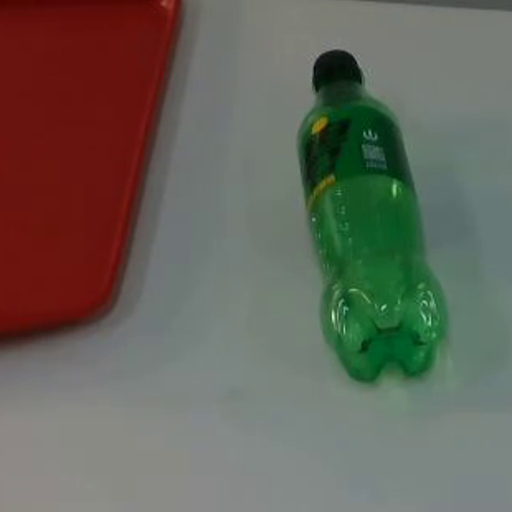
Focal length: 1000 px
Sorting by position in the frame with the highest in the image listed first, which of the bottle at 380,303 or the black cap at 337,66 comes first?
the black cap
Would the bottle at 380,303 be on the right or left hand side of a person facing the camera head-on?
left
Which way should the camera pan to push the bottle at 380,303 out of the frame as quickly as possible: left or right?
left
